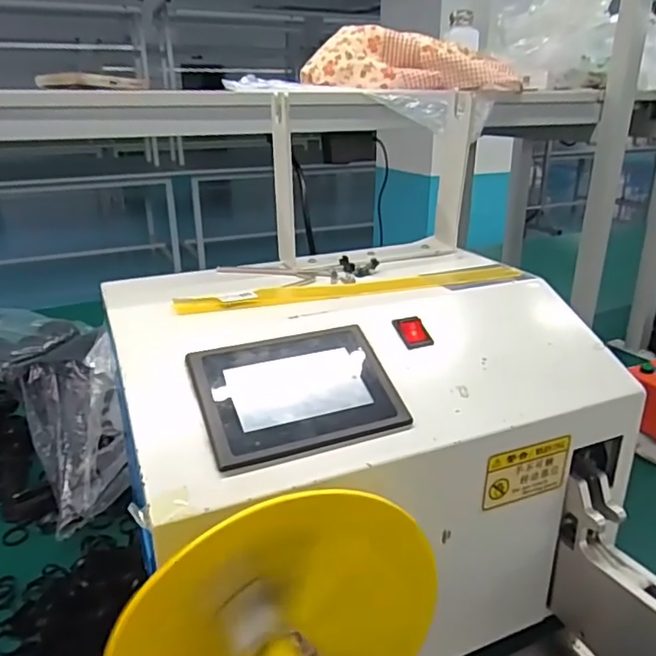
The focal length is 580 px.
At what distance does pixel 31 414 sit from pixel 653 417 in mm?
847

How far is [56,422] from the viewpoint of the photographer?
2.354ft

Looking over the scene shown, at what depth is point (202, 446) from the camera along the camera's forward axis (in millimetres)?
369

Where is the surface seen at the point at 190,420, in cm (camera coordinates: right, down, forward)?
(-9.1, 6.1, 38.1)

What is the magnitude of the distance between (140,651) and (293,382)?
0.615ft

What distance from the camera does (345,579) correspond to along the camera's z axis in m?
0.331

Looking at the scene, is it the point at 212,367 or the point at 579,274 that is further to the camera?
the point at 579,274

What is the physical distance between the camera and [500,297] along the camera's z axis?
0.531m

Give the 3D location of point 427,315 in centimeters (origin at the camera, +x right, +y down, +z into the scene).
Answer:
(8.5, -1.1, 49.3)

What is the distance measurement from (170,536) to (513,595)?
33.9cm

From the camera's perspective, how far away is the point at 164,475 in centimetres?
34.9

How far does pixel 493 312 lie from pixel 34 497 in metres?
0.585

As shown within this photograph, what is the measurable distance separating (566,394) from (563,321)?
0.307 feet

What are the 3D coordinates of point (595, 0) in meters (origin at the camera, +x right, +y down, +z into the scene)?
(0.474, -0.579, 1.018)

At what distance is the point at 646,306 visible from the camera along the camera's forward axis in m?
1.110

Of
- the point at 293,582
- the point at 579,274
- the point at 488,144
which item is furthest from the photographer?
the point at 488,144

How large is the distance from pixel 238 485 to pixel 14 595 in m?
0.378

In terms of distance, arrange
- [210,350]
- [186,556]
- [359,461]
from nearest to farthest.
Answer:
[186,556] < [359,461] < [210,350]

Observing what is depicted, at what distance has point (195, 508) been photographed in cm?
33.8

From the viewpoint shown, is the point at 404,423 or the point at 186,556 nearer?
the point at 186,556

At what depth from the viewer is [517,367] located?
1.549 ft

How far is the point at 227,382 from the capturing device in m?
0.403

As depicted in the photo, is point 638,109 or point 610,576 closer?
point 610,576
